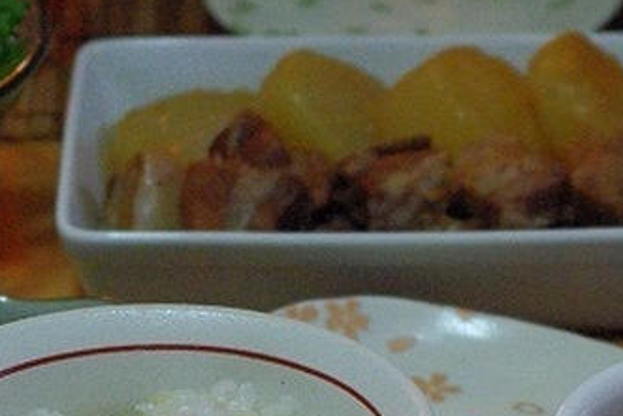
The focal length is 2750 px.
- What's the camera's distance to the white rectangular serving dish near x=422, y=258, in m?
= 0.774
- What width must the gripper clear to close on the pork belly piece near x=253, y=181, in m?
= 0.042
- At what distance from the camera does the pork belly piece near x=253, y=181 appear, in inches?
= 31.0
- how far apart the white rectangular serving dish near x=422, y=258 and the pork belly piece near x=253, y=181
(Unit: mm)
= 55
